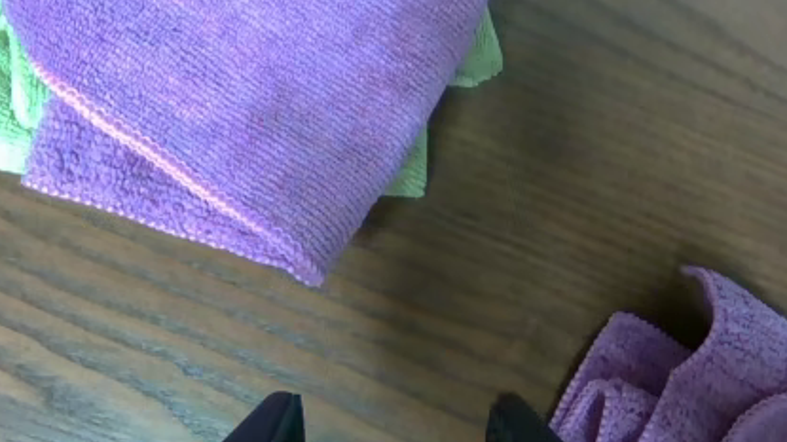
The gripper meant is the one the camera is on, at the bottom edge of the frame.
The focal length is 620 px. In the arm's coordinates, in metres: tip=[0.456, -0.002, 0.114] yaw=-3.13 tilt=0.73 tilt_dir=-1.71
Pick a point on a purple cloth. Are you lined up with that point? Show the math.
Purple cloth: pixel (243, 2)
Where the gripper would land if lowered straight down: (339, 393)
Gap right in the picture ≈ -0.033 m
Gap up in the picture ≈ 0.104 m
Picture right, in the arm's axes = (cos(yaw), sin(yaw)) = (cos(-3.13), sin(-3.13)) = (-1.000, -0.012)
Picture up, in the arm's axes = (-sin(yaw), cos(yaw)) = (0.012, -1.000)
Move = gap right × picture right + gap up × picture up = -0.033 × (-1.000, -0.012) + 0.104 × (0.012, -1.000) = (0.034, -0.104) m
Goal = tip + move = (0.456, -0.002) + (0.034, -0.104) = (0.490, -0.106) m
Distance to move = √(0.034² + (-0.104)²) = 0.109 m
Lined up (within 0.02 m)? 0.109 ≥ 0.02, so no
